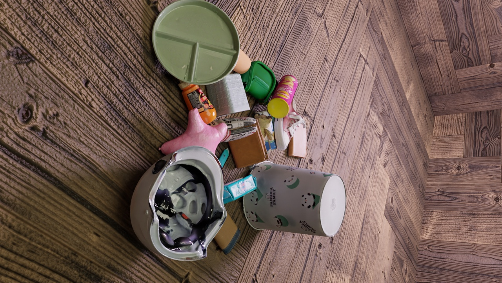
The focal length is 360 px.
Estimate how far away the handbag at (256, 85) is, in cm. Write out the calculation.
Edges: (240, 74), (270, 96)
Actual size ≈ 12.1 cm
Size in the image = √((270 − 240)² + (96 − 74)²) = 37 px
Depth = focal length × actual size ÷ size in the image = 360 × 12.1 ÷ 37 = 117.7 cm
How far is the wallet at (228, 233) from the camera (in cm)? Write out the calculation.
Edges: (228, 214), (226, 254)
Actual size ≈ 11.5 cm
Size in the image = √((228 − 226)² + (254 − 214)²) = 40 px
Depth = focal length × actual size ÷ size in the image = 360 × 11.5 ÷ 40 = 103.5 cm
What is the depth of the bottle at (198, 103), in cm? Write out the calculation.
Edges: (182, 82), (211, 122)
Actual size ≈ 13.2 cm
Size in the image = √((211 − 182)² + (122 − 82)²) = 49 px
Depth = focal length × actual size ÷ size in the image = 360 × 13.2 ÷ 49 = 97.0 cm
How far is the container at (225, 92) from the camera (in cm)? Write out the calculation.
Edges: (227, 74), (238, 112)
Actual size ≈ 11.2 cm
Size in the image = √((238 − 227)² + (112 − 74)²) = 40 px
Depth = focal length × actual size ÷ size in the image = 360 × 11.2 ÷ 40 = 100.8 cm
